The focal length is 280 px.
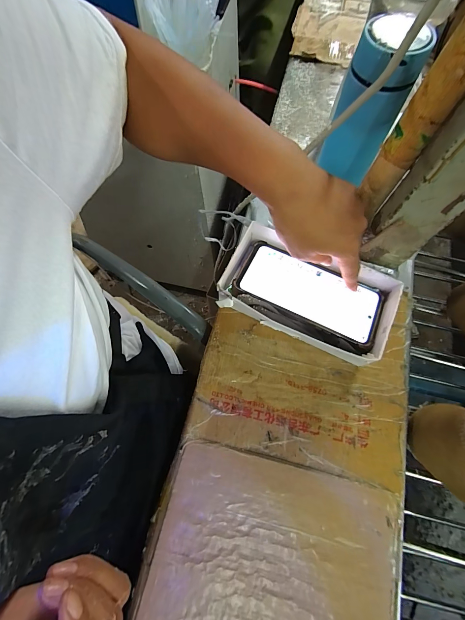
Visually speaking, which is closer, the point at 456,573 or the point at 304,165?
the point at 304,165

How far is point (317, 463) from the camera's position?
29.7cm

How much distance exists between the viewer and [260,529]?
0.902ft

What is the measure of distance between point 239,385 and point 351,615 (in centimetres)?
22.1

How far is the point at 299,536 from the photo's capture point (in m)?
0.273

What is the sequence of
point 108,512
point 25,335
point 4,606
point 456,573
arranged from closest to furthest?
1. point 25,335
2. point 4,606
3. point 108,512
4. point 456,573

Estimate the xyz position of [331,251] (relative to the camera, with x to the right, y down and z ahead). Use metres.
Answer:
(0.092, -0.054, 0.264)

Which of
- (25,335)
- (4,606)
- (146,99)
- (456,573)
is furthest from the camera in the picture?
(456,573)

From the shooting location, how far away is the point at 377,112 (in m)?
0.270

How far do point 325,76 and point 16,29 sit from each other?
527 mm

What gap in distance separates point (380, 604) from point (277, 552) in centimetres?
9.7

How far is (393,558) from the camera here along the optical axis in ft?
0.884

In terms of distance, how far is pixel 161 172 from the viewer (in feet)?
2.053

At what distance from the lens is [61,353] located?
0.190 m

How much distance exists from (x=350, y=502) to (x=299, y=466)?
0.057 metres

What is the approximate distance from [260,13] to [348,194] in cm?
89.7

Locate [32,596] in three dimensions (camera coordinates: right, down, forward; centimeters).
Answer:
(-14.2, 20.3, 20.1)

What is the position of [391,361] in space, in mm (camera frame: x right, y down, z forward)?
(188, 61, 335)

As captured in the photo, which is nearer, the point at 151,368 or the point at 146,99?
the point at 146,99

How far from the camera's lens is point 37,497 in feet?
0.677

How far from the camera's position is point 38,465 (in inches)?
7.61

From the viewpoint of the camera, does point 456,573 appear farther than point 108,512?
Yes

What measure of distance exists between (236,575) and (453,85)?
0.426m
